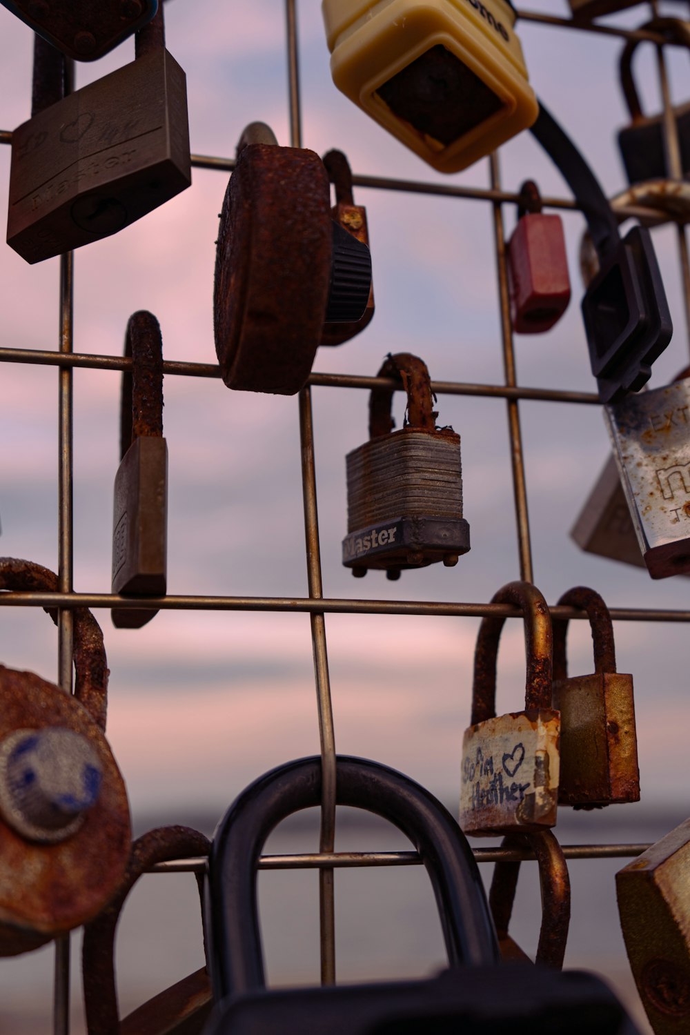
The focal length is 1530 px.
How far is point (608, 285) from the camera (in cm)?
47.3
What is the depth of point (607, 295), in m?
0.473
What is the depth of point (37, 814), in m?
0.336
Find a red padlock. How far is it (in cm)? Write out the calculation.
Pixel: (537, 267)
Edges: (532, 180), (538, 333)
Apparent size = √((538 - 532)² + (333 - 180)²) = 153 px
Actual size ≈ 5.0 cm
Distance = focal length × actual size / apparent size = 1530 × 5.0 / 153 = 50.0 cm
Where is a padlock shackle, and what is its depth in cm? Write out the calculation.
Pixel: (356, 793)
Edges: (209, 873), (470, 849)
Apparent size = √((470 - 209)² + (873 - 849)²) = 262 px
Actual size ≈ 6.4 cm
Distance = focal length × actual size / apparent size = 1530 × 6.4 / 262 = 37.4 cm
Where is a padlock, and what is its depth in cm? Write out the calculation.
Pixel: (142, 477)
Edges: (136, 626), (145, 312)
Apparent size = √((145 - 136)² + (626 - 312)²) = 314 px
Actual size ≈ 8.1 cm
Distance = focal length × actual size / apparent size = 1530 × 8.1 / 314 = 39.5 cm
